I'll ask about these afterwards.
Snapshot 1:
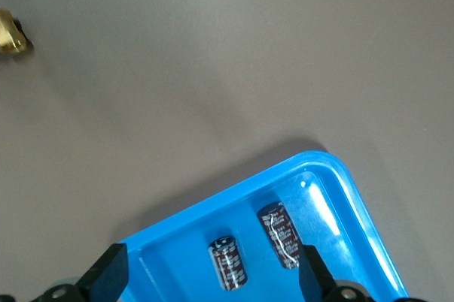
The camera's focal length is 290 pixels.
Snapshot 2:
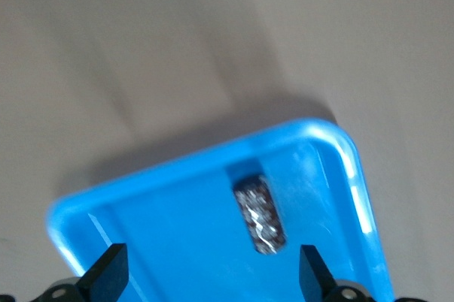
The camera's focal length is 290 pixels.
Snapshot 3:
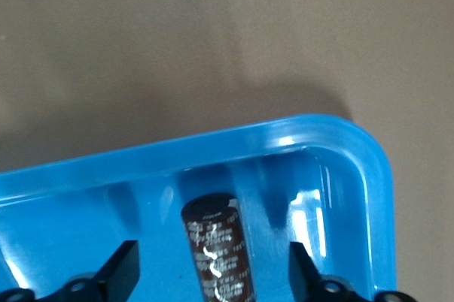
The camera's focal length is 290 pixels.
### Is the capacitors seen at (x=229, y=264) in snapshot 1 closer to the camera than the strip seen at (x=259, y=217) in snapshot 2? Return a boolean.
false

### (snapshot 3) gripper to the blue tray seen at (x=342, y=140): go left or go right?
right

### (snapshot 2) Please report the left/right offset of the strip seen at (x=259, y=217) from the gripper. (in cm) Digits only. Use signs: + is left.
-3.1

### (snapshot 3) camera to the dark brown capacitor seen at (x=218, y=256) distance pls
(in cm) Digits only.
13.8

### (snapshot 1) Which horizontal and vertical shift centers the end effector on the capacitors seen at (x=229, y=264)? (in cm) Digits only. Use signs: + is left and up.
[-0.7, -5.9]

